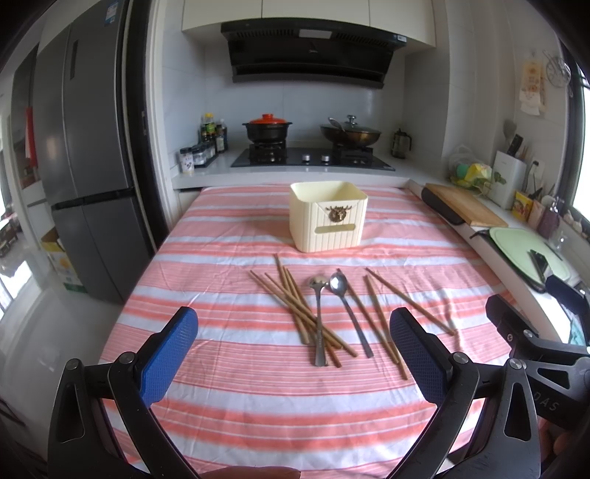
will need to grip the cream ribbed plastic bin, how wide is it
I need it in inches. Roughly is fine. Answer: 7 inches.
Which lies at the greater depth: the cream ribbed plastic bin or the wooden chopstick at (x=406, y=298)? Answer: The cream ribbed plastic bin.
